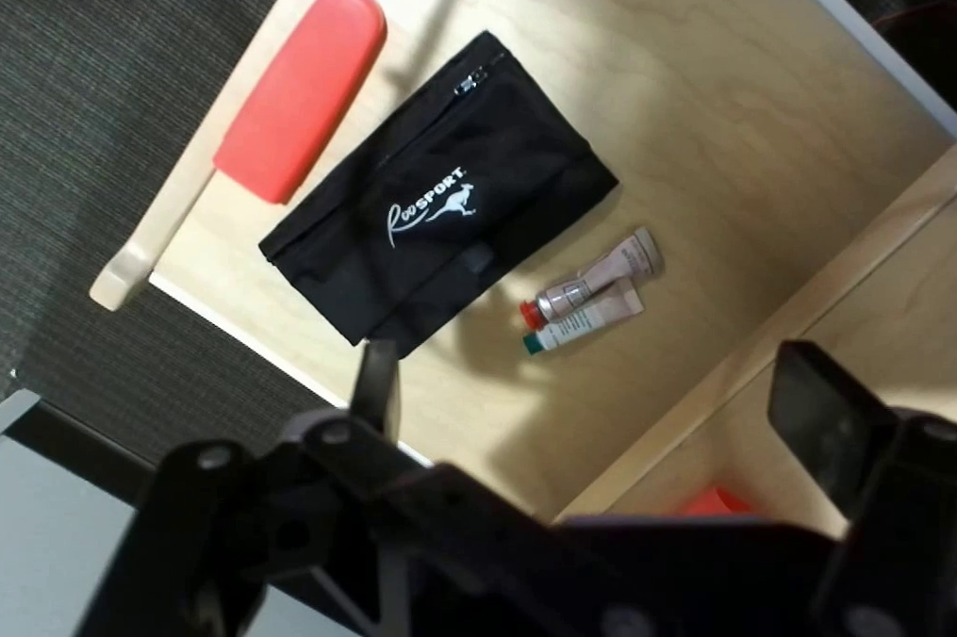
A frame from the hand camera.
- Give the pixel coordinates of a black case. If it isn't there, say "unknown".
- <456, 233>
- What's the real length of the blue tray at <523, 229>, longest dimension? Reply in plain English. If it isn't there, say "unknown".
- unknown
